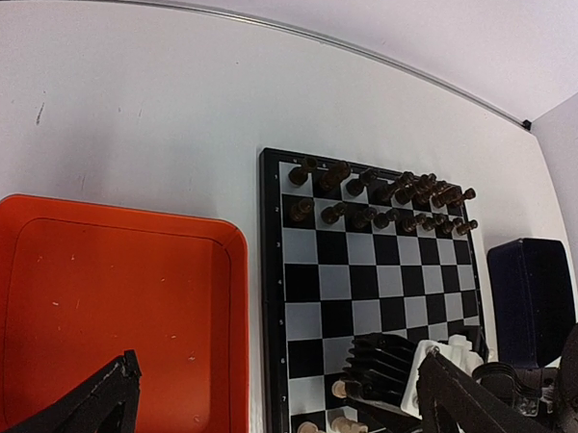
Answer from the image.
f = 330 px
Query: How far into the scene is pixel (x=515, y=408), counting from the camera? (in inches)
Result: 5.6
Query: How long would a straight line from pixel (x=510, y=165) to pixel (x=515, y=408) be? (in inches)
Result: 20.8
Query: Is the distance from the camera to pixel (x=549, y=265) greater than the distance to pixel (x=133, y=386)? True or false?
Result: True.
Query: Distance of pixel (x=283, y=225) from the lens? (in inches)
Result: 11.2
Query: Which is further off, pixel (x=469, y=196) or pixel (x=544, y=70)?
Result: pixel (x=544, y=70)
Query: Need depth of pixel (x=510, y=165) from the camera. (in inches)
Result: 20.8
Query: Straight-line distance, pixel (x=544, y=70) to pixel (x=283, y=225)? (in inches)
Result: 26.4
